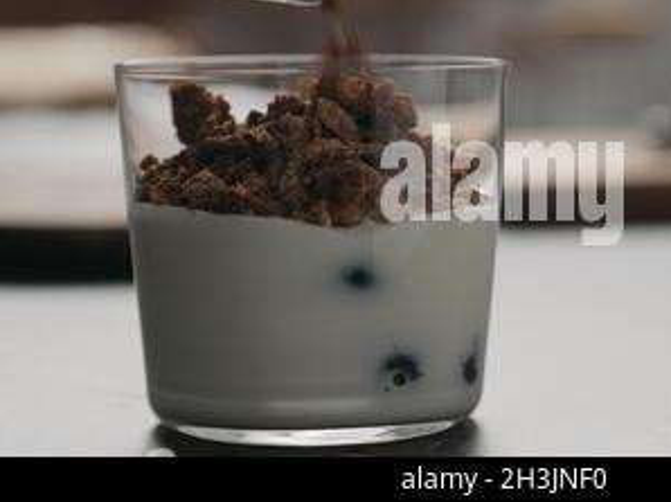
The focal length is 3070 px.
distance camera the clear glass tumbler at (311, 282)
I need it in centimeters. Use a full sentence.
The camera is separated from the clear glass tumbler at (311, 282) by 65.9 centimeters.

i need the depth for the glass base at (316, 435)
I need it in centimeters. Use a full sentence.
The z-distance from the camera to the glass base at (316, 435) is 65.8 centimeters.

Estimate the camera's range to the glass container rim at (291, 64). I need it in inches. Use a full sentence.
The z-distance from the camera to the glass container rim at (291, 64) is 26.7 inches.

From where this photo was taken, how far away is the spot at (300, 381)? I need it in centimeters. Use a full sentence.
In this image, the depth of the spot at (300, 381) is roughly 65.6 centimeters.

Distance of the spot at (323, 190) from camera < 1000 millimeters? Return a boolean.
true

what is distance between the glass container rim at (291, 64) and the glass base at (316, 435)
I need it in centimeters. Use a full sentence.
The distance of the glass container rim at (291, 64) from the glass base at (316, 435) is about 8.3 centimeters.

